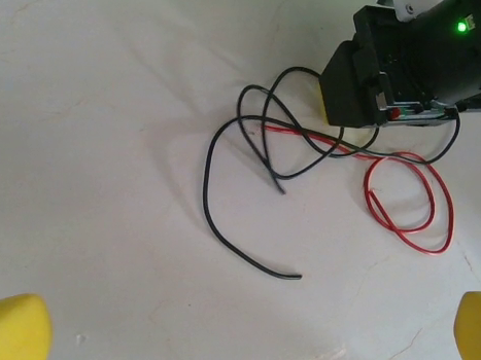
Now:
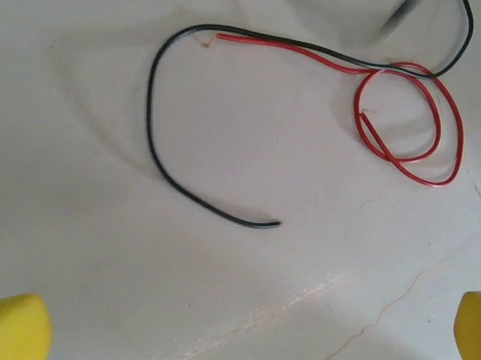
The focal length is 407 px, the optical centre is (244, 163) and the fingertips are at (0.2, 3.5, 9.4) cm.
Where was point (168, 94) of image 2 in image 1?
[221, 168]
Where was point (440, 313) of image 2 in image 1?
out of view
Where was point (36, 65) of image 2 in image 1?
[130, 142]
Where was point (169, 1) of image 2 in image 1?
[224, 98]
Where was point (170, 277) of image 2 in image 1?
[217, 316]
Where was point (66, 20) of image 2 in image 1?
[152, 109]
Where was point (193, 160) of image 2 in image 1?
[237, 221]
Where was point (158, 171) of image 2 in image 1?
[210, 228]
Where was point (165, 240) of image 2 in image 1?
[213, 284]
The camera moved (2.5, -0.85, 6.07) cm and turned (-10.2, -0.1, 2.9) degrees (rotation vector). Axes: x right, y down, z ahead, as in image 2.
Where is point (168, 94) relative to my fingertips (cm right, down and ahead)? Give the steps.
Same point in image 1: (221, 168)
Lens distortion: small
Without the rotation = (221, 168) rotated by (10.2, 0.1, -2.9) degrees = (220, 96)
Disparity in x = 220 - 168 = 52 px
Pixels from centre = 220 - 244 = -24 px
Depth = (focal length × move right - pixels from centre × move ahead) / disparity = (407 × 2.5 - (-24) × 6.07) / 52 = (1017.5 - (-145.68)) / 52 = 1163.18 / 52 = 22.4 cm
Right of the camera = (x - centre x) × depth / focal length = (168 - 244) × 22.4 / 407 = -4.2 cm
Down from the camera = (y - centre y) × depth / focal length = (94 - 163) × 22.4 / 407 = -3.8 cm
Offset = (right, down, depth) - fingertips = (-4.2, -3.8, 22.4) - (0.2, 3.5, 9.4) = (-4.4, -7.3, 13.0) cm
If I closed now, would that point be between the fingertips? no
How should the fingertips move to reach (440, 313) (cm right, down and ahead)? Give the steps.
Same point in image 1: out of view, so can't triangulate
Depth by eye ≈ 27.3 cm
Right of the camera ≈ 13.3 cm
Down from the camera ≈ 10.2 cm
Offset = (right, down, depth) - fingertips = (13.3, 10.2, 27.3) - (0.2, 3.5, 9.4) = (13.1, 6.7, 17.9) cm
If I closed now, would that point be between the fingertips? no
